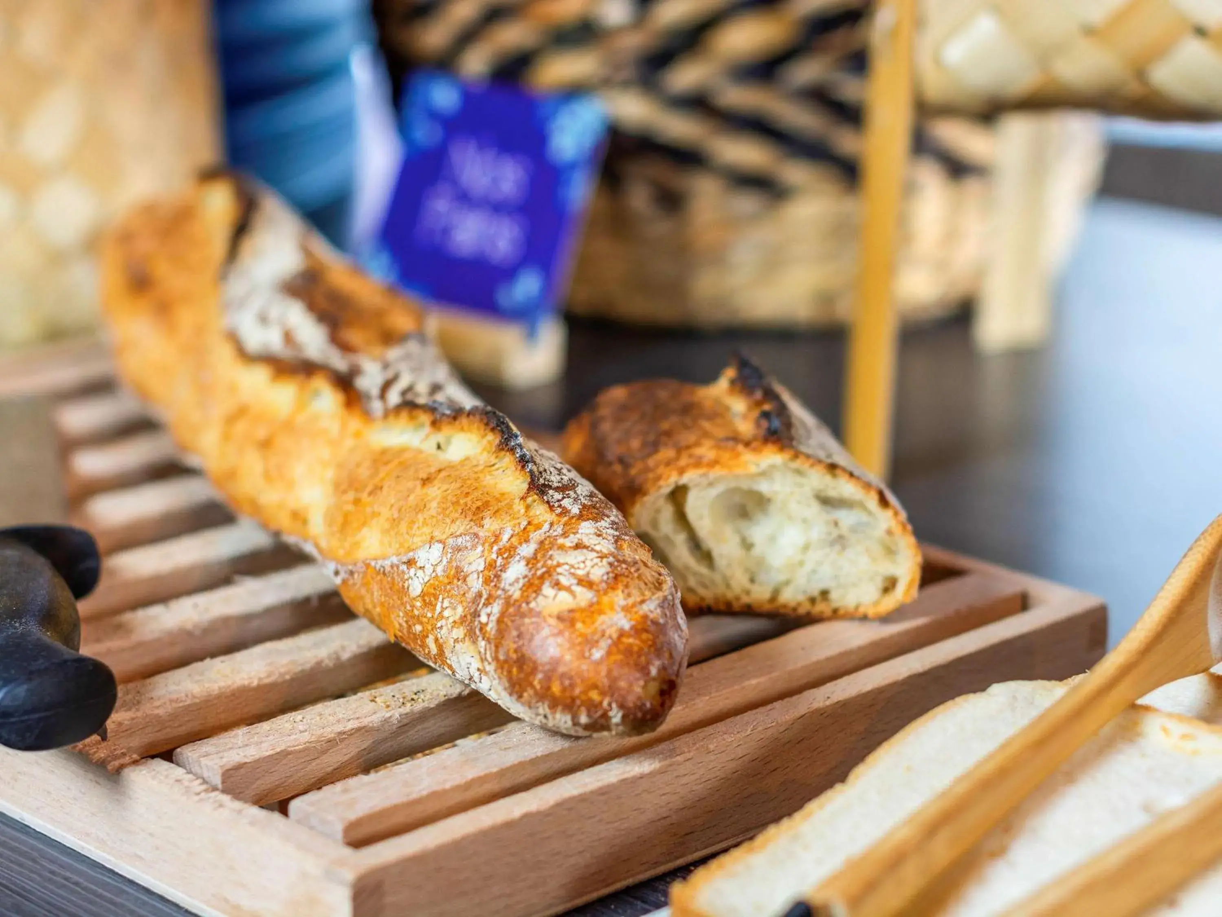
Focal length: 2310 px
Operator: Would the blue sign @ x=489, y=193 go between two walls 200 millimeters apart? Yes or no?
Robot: yes
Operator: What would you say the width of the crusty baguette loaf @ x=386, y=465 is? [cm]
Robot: Around 7.0 centimeters across.
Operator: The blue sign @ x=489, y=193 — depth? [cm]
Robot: Around 108.4 centimeters.
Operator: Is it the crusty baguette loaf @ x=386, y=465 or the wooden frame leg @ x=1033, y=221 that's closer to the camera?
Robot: Going with the crusty baguette loaf.
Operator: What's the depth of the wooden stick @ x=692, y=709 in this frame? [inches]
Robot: About 26.1 inches.
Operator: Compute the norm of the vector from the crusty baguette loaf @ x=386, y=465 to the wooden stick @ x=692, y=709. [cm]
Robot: Roughly 13.1 centimeters.
